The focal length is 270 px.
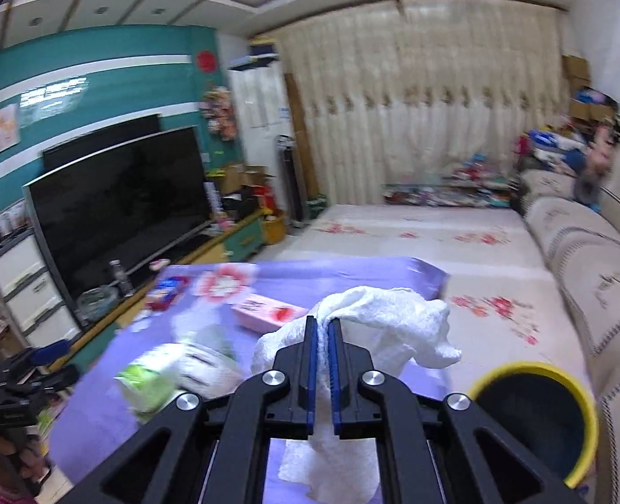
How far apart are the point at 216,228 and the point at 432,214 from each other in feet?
5.86

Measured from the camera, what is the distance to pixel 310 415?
0.219 feet

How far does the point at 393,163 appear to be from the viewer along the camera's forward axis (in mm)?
2712

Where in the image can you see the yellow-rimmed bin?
(541, 416)

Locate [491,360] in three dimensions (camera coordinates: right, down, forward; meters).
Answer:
(0.676, 0.403, 0.796)

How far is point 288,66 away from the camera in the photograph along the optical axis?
257.1 centimetres

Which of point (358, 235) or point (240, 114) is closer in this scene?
point (358, 235)

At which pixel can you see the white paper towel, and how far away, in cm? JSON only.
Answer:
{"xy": [390, 327], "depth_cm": 12.9}

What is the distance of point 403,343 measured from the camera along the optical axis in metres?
0.13

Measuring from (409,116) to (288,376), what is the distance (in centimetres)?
289.2

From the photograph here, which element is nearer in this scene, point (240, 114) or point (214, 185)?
point (214, 185)

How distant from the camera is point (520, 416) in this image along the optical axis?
29.8cm

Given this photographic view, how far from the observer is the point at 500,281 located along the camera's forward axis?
3.856 feet

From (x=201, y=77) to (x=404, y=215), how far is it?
234.7 cm

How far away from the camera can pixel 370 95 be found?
2.42 m

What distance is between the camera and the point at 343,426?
6.3 cm

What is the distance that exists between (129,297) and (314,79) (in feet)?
8.78

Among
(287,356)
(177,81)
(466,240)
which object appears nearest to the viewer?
(287,356)

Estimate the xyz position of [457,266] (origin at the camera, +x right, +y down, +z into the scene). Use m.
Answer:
(0.839, 0.077, 1.400)

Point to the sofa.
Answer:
(612, 278)
